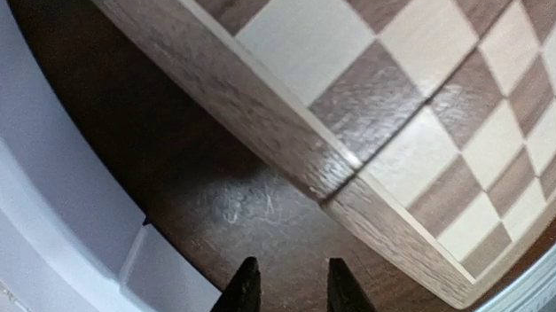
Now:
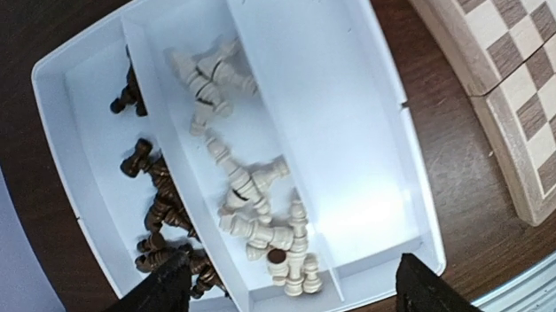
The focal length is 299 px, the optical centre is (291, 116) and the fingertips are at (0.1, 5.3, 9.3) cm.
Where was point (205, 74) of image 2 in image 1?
out of view
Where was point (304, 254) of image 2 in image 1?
out of view
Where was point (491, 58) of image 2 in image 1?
[328, 124]
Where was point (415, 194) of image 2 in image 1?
out of view
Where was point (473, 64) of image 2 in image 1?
[280, 151]
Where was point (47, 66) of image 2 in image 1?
out of view
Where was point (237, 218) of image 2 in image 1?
out of view
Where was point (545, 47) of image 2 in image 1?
[484, 48]
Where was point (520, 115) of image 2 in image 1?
[423, 206]
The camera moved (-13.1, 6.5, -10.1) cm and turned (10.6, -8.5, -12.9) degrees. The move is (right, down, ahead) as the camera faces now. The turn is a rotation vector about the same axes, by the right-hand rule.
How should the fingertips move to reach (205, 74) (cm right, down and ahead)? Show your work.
Same point in image 1: out of view, so can't triangulate
Estimated depth ≈ 20.4 cm
Right of the camera ≈ -6.1 cm
Down from the camera ≈ -3.0 cm
From the fingertips = (right, down, depth) − fingertips = (-6.1, -3.0, 20.4) − (0.1, 5.3, 9.3) = (-6.2, -8.3, 11.1) cm
If I closed now, would that point be between the fingertips? no
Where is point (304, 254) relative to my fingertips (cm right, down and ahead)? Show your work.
Same point in image 1: out of view, so can't triangulate
Estimated depth ≈ 21.3 cm
Right of the camera ≈ 1.0 cm
Down from the camera ≈ 10.6 cm
From the fingertips = (right, down, depth) − fingertips = (1.0, 10.6, 21.3) − (0.1, 5.3, 9.3) = (0.9, 5.3, 12.0) cm
If I closed now, would that point be between the fingertips? no
